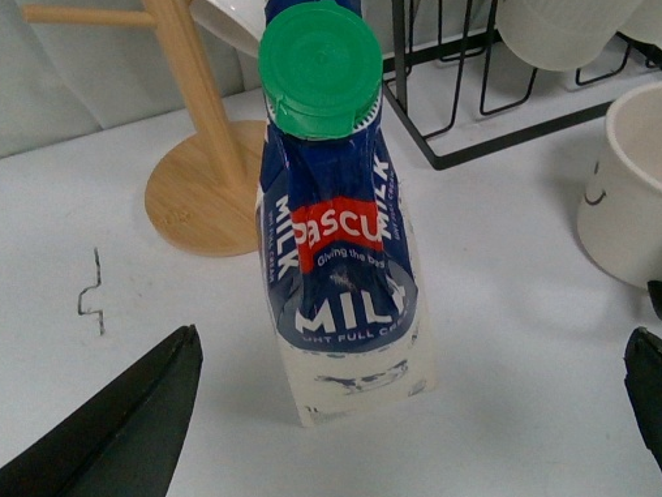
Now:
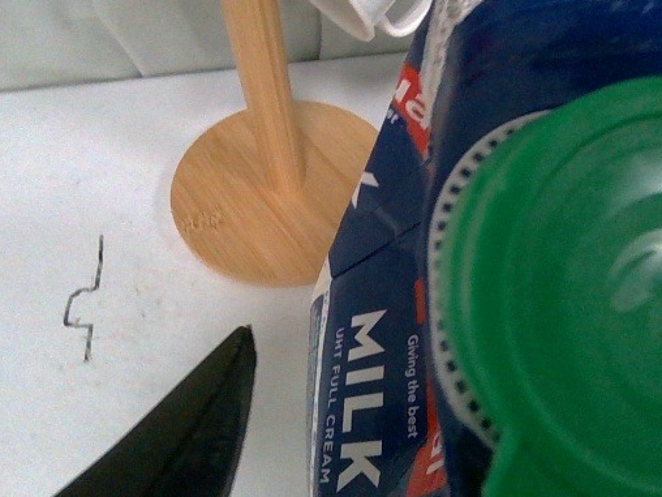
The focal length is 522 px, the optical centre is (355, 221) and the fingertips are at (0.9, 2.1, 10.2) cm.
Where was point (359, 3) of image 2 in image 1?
[256, 33]
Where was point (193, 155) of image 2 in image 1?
[157, 175]
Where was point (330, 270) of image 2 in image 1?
[262, 189]
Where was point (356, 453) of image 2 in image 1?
[285, 260]
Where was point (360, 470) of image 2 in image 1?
[288, 265]
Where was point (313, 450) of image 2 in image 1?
[265, 276]
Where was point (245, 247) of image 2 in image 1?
[210, 229]
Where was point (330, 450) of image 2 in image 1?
[272, 266]
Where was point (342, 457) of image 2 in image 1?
[279, 265]
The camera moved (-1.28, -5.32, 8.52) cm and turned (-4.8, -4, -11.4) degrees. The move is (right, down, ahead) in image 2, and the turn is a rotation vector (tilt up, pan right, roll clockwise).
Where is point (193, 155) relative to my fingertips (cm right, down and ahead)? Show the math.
In image 1: (157, 175)
Lens distortion: small
Corrected for the turn = (157, 175) rotated by (4.8, 4, 11.4) degrees = (212, 98)
Disparity in y = 98 - 155 = -57 px
Pixels from centre = 98 - 221 = -123 px
Depth = (focal length * move down - pixels from centre * move ahead) / disparity = (522 * (-5.32) - (-123) * 8.52) / (-57) = (-2777.04 - (-1047.96)) / (-57) = -1729.08 / (-57) = 30.3 cm
Right of the camera = (x - centre x) * depth / focal length = (193 - 355) * 30.3 / 522 = -9.4 cm
Down from the camera = (y - centre y) * depth / focal length = (155 - 221) * 30.3 / 522 = -3.8 cm
From the fingertips = (right, down, depth) - fingertips = (-9.4, -3.8, 30.3) - (0.9, 2.1, 10.2) = (-10.3, -5.9, 20.1) cm
Between the fingers? no
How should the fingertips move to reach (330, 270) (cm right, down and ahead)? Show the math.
In image 1: (262, 189)
Lens distortion: small
Corrected for the turn = (262, 189) rotated by (4.8, 4, 11.4) degrees = (311, 131)
Disparity in y = 131 - 270 = -139 px
Pixels from centre = 131 - 221 = -90 px
Depth = (focal length * move down - pixels from centre * move ahead) / disparity = (522 * (-5.32) - (-90) * 8.52) / (-139) = (-2777.04 - (-766.8)) / (-139) = -2010.24 / (-139) = 14.5 cm
Right of the camera = (x - centre x) * depth / focal length = (330 - 355) * 14.5 / 522 = -0.7 cm
Down from the camera = (y - centre y) * depth / focal length = (270 - 221) * 14.5 / 522 = 1.4 cm
From the fingertips = (right, down, depth) - fingertips = (-0.7, 1.4, 14.5) - (0.9, 2.1, 10.2) = (-1.6, -0.7, 4.3) cm
Between the fingers? no
